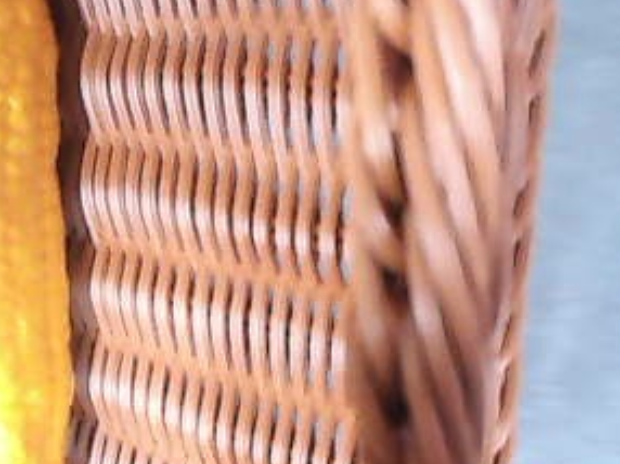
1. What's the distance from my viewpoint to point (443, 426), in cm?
Approximately 9.8 cm
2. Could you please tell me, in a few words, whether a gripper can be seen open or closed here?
No gripper is clearly visible
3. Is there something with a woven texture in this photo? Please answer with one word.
Yes
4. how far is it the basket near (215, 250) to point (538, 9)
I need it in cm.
Approximately 8.5 cm
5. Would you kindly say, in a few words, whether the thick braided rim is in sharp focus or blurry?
It is blurry
